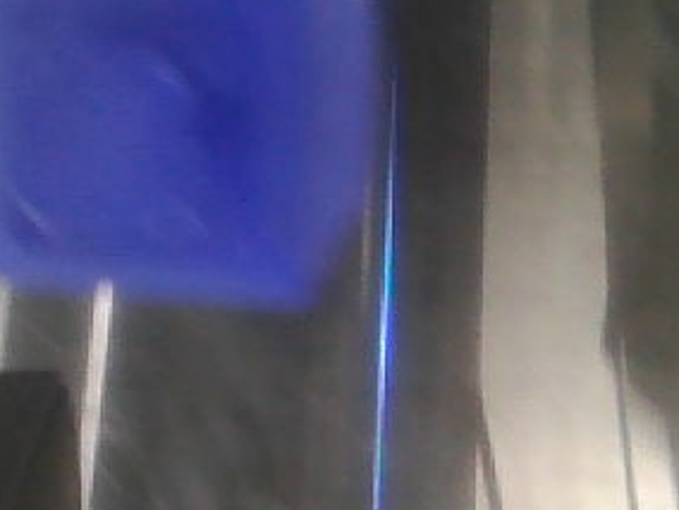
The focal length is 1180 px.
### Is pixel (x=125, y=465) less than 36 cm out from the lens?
yes

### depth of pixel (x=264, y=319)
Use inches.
roughly 9.3 in

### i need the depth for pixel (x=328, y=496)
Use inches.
roughly 9.5 in

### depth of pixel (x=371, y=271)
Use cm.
roughly 23.1 cm

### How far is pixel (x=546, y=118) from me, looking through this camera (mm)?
roughly 222 mm

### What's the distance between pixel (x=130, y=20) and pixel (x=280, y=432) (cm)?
roughly 10.8 cm

